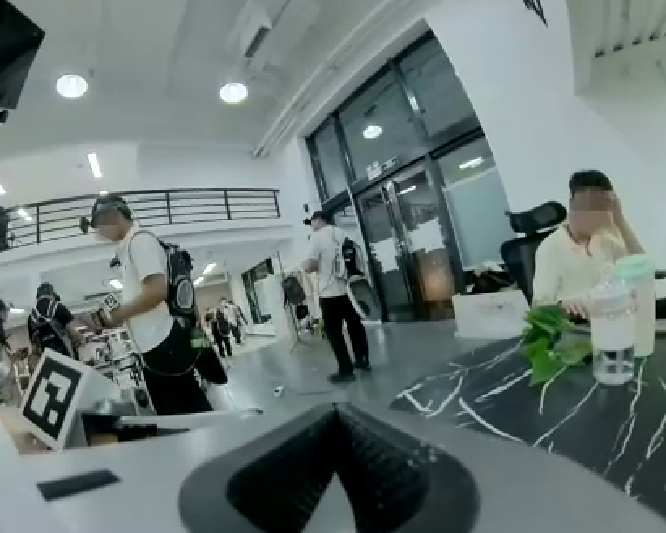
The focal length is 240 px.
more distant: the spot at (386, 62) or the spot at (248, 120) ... the spot at (248, 120)
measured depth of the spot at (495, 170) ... 2.79 meters
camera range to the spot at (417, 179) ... 3.72 meters
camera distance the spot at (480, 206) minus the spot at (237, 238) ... -1.79 meters
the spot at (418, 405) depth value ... 0.44 meters
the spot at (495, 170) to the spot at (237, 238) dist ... 4.62 meters
